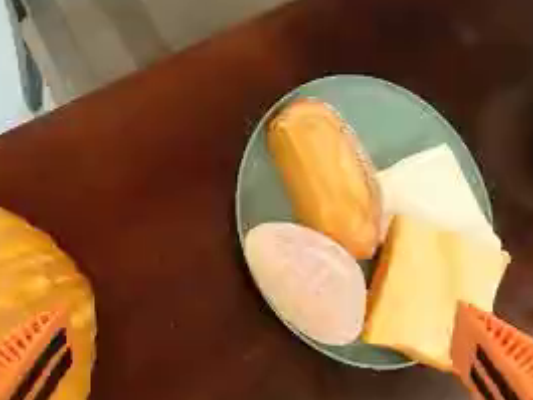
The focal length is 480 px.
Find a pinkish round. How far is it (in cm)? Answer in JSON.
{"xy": [304, 284], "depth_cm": 33.8}
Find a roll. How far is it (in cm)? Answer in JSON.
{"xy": [324, 173], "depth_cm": 36.4}
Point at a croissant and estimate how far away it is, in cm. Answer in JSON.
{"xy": [13, 272], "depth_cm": 28.9}
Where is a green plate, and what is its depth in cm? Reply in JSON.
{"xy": [369, 105], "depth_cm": 44.9}
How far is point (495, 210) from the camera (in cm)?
49.3
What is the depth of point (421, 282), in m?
0.395
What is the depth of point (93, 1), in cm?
69.5
